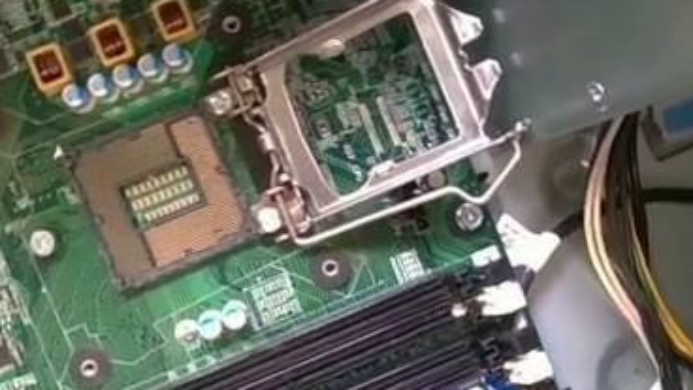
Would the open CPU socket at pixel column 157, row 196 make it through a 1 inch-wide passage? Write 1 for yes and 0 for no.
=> 0
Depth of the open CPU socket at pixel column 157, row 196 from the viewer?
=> 8.3 inches from the camera.
